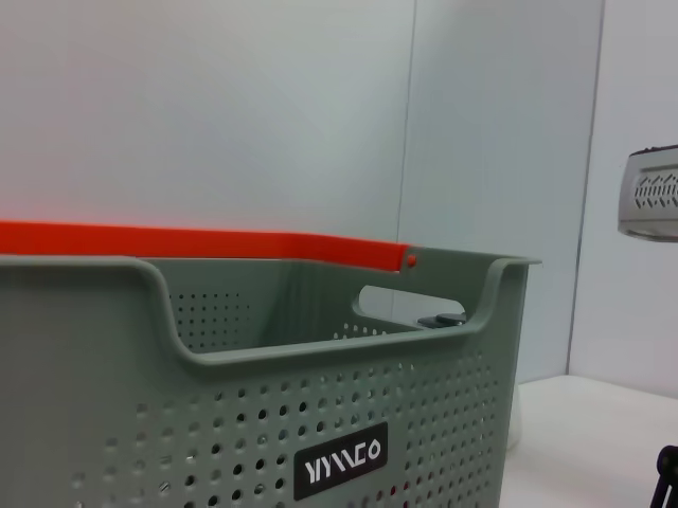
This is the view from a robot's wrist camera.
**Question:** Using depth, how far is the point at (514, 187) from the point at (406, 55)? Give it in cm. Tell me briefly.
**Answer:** About 24 cm apart.

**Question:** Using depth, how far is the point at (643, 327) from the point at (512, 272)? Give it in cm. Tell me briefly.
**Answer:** About 60 cm apart.

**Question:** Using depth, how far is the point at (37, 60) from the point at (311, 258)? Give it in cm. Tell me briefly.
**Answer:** About 26 cm apart.

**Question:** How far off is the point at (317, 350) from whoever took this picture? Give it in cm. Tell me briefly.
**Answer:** Maybe 27 cm.

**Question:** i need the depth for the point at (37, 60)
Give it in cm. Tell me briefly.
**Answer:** About 44 cm.

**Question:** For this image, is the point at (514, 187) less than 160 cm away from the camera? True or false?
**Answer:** true

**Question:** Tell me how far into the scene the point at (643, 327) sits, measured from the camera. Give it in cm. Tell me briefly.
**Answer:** The depth is 87 cm.

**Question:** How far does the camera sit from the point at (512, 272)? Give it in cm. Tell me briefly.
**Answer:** I'd estimate 37 cm.

